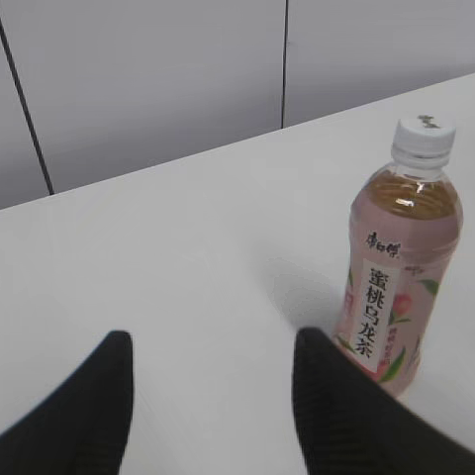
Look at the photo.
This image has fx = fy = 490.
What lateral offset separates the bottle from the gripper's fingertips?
Right by 0.115 m.
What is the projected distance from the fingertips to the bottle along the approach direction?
About 0.167 m.
